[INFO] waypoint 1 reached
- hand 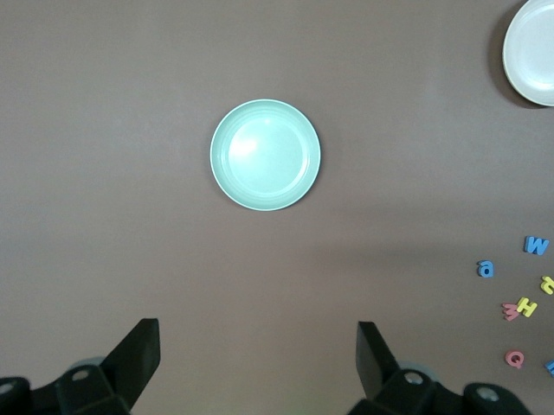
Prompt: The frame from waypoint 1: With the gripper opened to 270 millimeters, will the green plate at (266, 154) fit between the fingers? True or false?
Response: True

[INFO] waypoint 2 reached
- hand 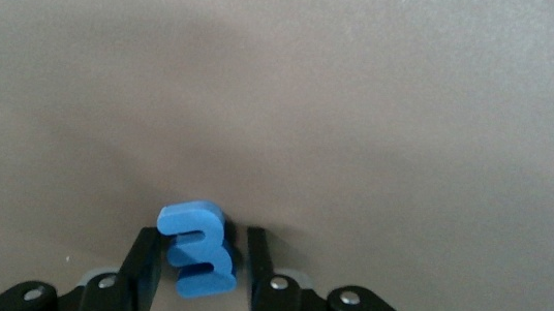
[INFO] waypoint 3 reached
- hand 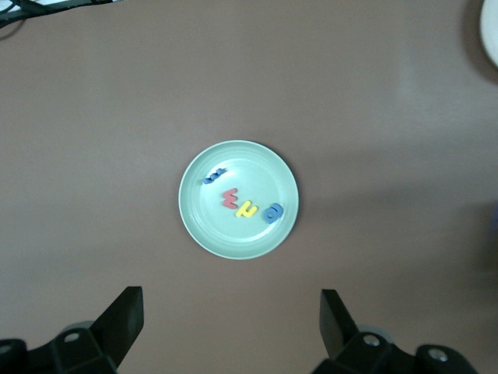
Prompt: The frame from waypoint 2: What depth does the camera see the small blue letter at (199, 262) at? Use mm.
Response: That's 155 millimeters.

